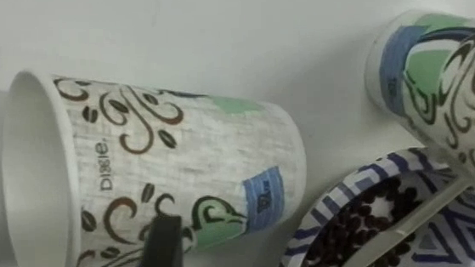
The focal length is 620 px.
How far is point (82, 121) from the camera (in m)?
0.217
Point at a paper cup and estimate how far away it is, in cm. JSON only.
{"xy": [125, 153], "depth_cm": 22.2}
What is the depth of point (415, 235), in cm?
41.6
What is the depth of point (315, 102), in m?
0.336
